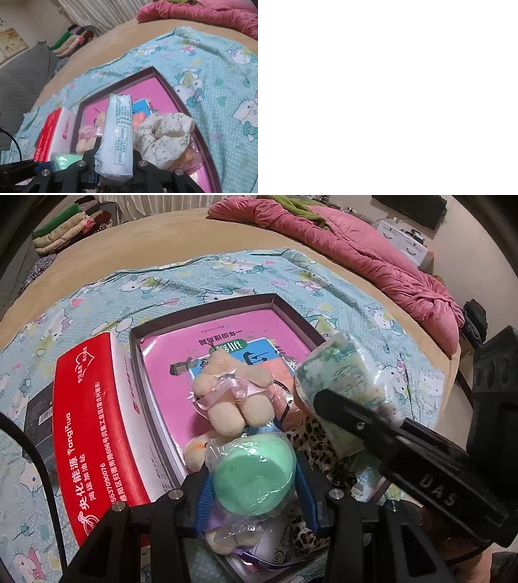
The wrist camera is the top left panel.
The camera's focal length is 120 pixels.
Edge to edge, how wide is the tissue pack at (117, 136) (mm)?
22 millimeters wide.

